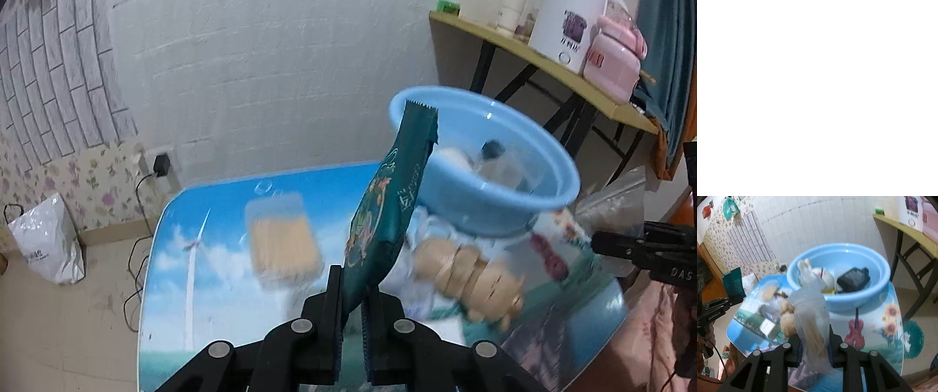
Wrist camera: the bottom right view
Q: Guess how far the white plush seen at x=816, y=275 is from the lens.
A: about 0.26 metres
Q: Let me know the depth of the white charger seen at x=767, y=326.
A: about 0.22 metres
Q: What's the distance to the tan plush seen at x=787, y=319 from the camera position?
A: about 0.20 metres
